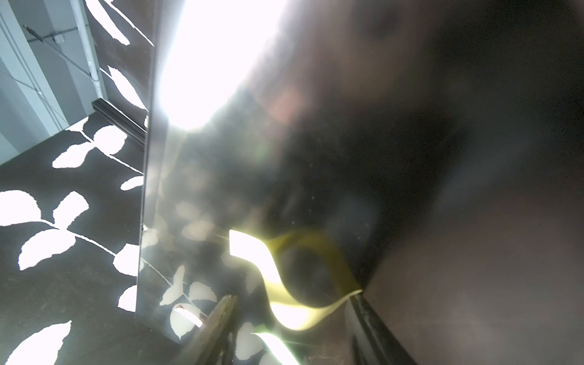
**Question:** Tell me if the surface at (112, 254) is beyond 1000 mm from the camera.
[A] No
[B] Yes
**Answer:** [A]

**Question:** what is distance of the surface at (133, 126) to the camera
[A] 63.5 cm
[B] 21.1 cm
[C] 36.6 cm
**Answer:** [A]

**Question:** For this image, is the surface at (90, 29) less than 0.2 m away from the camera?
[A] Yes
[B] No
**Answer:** [B]

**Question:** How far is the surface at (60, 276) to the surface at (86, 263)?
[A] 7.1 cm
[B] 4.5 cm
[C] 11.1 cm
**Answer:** [B]

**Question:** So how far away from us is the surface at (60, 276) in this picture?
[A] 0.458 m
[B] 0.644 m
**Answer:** [A]

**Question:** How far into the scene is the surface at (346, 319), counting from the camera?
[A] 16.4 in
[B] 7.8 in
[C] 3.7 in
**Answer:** [C]

